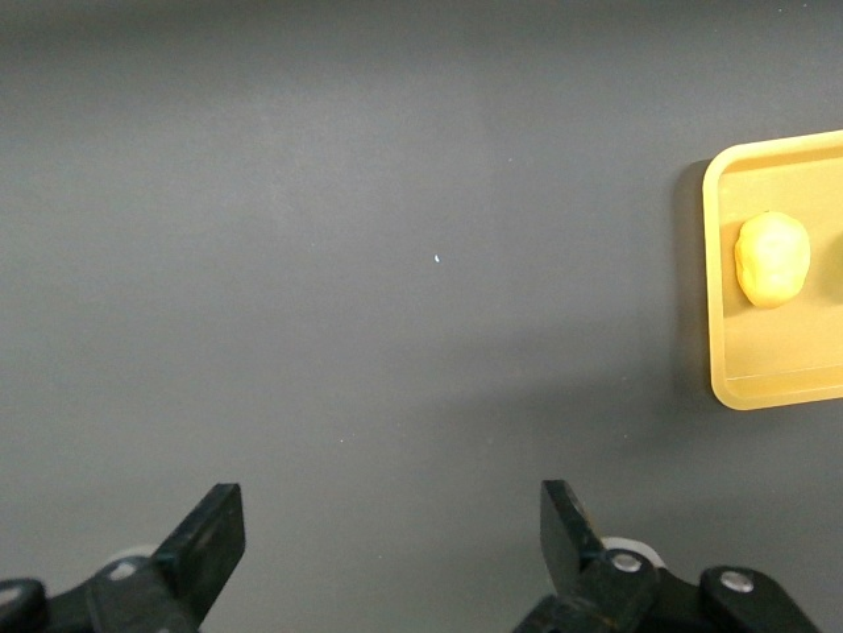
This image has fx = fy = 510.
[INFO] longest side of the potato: 9 centimeters
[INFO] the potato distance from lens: 47 centimeters
